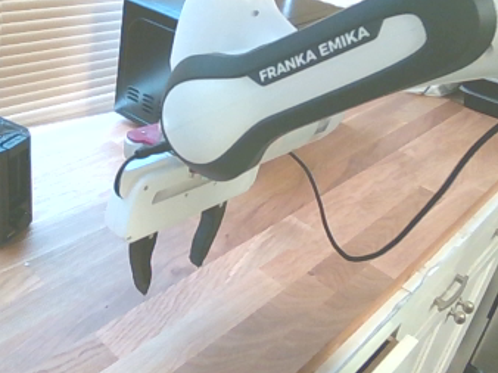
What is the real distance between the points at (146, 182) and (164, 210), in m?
0.05
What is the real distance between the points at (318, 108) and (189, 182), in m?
0.25
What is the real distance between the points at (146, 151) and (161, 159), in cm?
2.4
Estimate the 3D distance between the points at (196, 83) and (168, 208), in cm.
20.7
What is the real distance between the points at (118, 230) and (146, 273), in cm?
9.1
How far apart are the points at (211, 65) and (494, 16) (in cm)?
19.0
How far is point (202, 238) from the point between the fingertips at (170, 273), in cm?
5.5
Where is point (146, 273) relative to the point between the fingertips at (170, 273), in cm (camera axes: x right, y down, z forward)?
-2.1, -1.5, -5.5
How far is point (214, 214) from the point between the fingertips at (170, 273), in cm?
8.8
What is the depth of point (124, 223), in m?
0.56
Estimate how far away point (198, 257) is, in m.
0.71
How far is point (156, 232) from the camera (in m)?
0.62
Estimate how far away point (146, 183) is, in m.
0.56
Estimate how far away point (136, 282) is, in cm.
65.5
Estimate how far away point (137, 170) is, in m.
0.56
